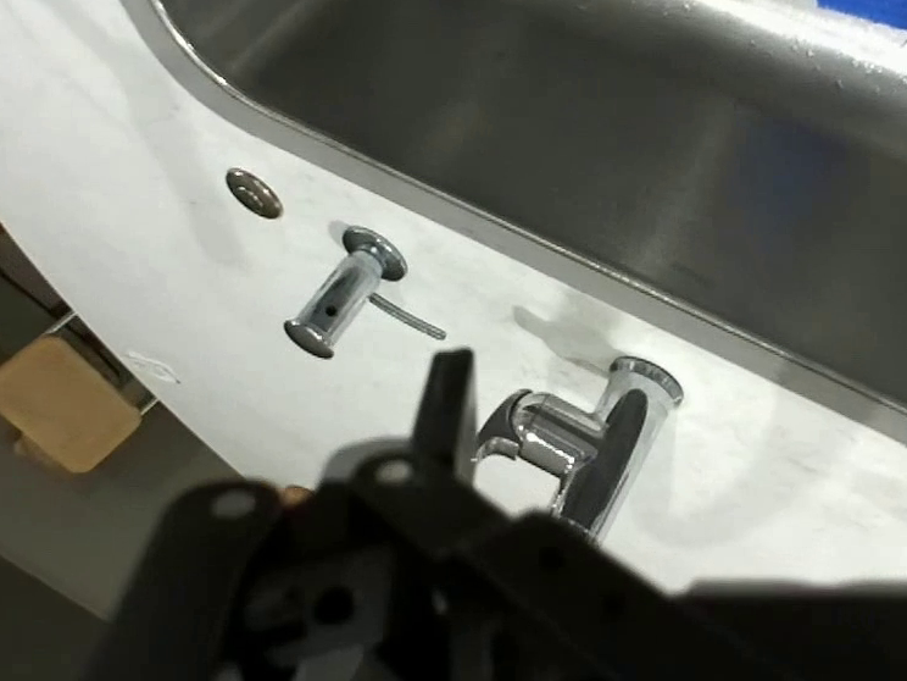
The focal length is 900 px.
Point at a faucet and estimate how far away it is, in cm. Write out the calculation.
Pixel: (584, 446)
Endpoints: (514, 395), (638, 468)
Apparent size = √((638 - 514)² + (468 - 395)²) = 144 px
Actual size ≈ 8.7 cm
Distance from the camera = focal length × actual size / apparent size = 900 × 8.7 / 144 = 54.4 cm
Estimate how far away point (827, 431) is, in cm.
53.0
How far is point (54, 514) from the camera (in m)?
5.287
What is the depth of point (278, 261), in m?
0.714
